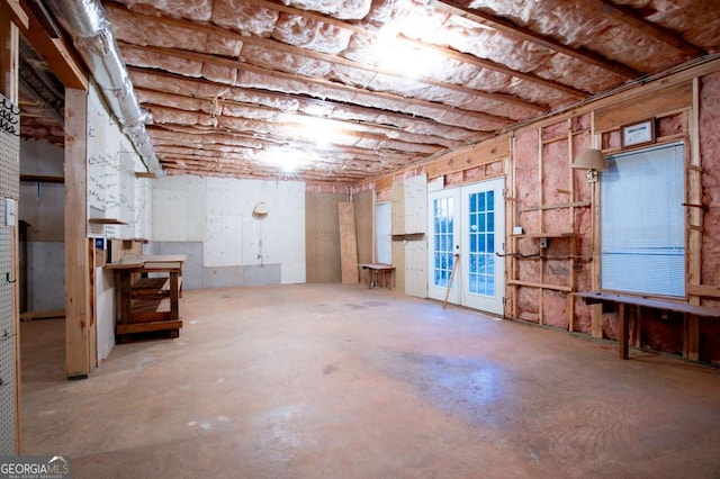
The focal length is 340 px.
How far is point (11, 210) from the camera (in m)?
1.68
